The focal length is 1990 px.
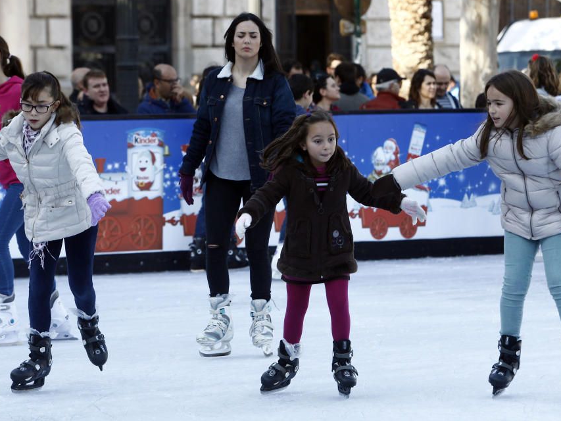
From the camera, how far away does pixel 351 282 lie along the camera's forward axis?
45.9ft

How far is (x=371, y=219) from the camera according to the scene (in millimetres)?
15952

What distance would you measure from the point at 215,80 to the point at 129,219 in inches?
209

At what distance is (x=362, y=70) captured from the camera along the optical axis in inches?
738

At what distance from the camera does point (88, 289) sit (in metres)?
8.86

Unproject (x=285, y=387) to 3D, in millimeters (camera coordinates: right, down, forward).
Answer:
(22, 744, 8391)

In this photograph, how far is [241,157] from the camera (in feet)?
31.7

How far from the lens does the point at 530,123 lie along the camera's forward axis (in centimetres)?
787

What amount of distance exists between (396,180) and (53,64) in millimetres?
23743

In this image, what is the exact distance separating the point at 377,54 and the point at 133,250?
2070 cm

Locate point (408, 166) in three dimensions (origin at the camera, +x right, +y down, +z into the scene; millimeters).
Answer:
(516, -178, 8006)

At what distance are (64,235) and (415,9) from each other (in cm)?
1834

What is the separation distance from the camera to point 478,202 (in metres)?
16.4

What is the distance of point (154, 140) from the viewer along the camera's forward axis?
1498 cm

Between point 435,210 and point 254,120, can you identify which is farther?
point 435,210

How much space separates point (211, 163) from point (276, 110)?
412 millimetres

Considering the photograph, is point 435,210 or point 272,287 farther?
point 435,210

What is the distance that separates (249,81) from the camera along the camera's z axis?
968cm

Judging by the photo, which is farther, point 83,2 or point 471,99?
point 83,2

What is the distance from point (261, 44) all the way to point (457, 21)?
89.3 feet

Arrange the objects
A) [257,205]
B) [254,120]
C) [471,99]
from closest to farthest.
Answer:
[257,205]
[254,120]
[471,99]

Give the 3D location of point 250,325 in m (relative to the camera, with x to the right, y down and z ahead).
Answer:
(-0.15, 0.59, 10.33)

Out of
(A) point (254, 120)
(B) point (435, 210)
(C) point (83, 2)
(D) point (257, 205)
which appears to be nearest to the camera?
(D) point (257, 205)
